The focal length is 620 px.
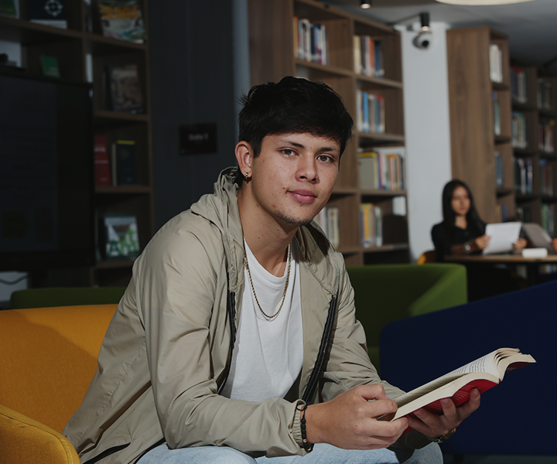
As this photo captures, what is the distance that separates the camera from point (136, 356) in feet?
3.86

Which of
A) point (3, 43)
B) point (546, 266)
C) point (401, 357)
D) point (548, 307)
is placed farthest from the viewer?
point (546, 266)

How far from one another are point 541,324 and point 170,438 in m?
1.13

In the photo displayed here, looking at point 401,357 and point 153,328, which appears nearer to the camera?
point 153,328

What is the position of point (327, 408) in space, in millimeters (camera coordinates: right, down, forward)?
(78, 282, 989)

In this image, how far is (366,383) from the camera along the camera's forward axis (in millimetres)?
1337

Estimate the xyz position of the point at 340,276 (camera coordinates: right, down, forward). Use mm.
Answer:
(142, 102, 1426)

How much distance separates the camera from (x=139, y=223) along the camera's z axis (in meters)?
3.72

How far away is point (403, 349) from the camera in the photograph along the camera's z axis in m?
2.03

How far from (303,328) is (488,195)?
470cm

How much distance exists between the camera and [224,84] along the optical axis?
10.6 feet

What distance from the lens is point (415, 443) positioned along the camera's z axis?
1201mm

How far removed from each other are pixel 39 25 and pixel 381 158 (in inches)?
114

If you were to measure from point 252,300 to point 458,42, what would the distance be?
5013 mm

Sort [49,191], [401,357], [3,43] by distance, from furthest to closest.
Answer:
1. [3,43]
2. [49,191]
3. [401,357]

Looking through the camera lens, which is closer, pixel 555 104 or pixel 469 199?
pixel 469 199

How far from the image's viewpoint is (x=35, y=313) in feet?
4.60

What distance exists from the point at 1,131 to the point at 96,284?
1.19 metres

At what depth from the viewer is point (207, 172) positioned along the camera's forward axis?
326 centimetres

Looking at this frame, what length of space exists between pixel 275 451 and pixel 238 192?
590 mm

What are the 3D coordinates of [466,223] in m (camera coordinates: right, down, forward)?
(1.43, -0.07, 4.71)

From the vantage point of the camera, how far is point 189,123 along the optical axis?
10.9 ft
